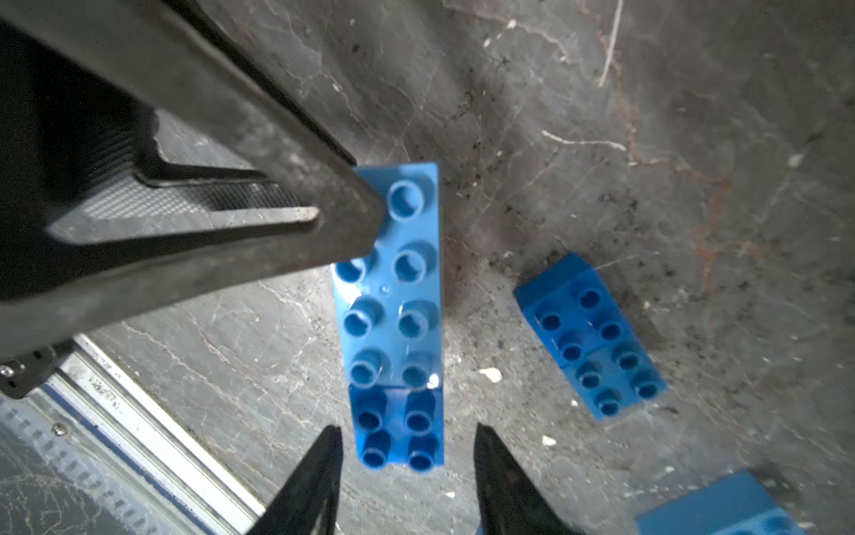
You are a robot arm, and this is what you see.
### can u tell if the blue toy brick at pixel [571, 310] is left or right of gripper
Right

### How far in the gripper's pointing direction does the blue toy brick at pixel [571, 310] lie beyond the fingertips?
1.5 inches

